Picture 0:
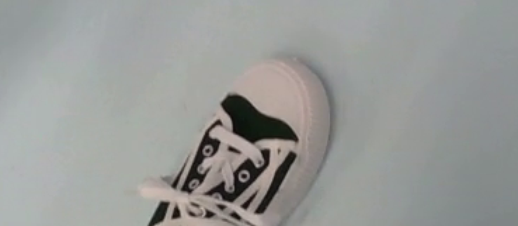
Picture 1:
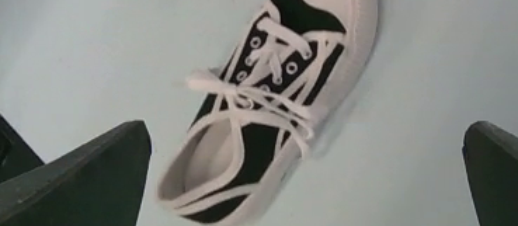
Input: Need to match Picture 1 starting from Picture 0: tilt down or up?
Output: down
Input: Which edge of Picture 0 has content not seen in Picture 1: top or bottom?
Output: top
